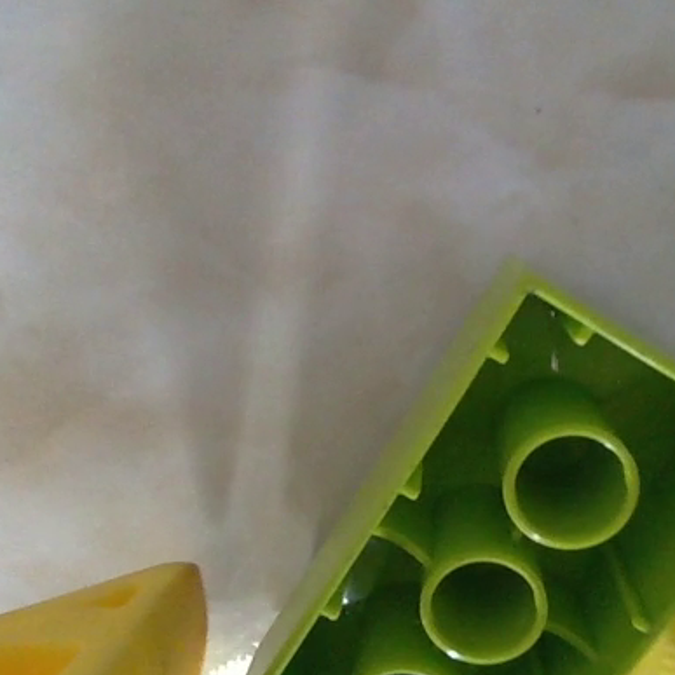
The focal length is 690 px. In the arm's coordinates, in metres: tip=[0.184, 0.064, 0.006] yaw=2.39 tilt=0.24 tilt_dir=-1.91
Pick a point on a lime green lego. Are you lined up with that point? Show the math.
Lime green lego: at (569, 489)
Going straight down, the gripper lands at: (399, 598)
Offset right in the picture ≈ 0.021 m
Offset up in the picture ≈ 0.021 m
Picture right, in the arm's axes = (cos(yaw), sin(yaw)) = (cos(2.39), sin(2.39)) = (-0.731, 0.683)
Picture up, in the arm's axes = (-sin(yaw), cos(yaw)) = (-0.683, -0.731)
Move = offset right × picture right + offset up × picture up = 0.021 × (-0.731, 0.683) + 0.021 × (-0.683, -0.731) = (-0.030, -0.001) m
Goal = tip + move = (0.184, 0.064) + (-0.030, -0.001) = (0.154, 0.063) m
Distance to move = √((-0.030)² + (-0.001)²) = 0.030 m
Lined up (within 0.02 m)? 0.030 ≥ 0.02, so no
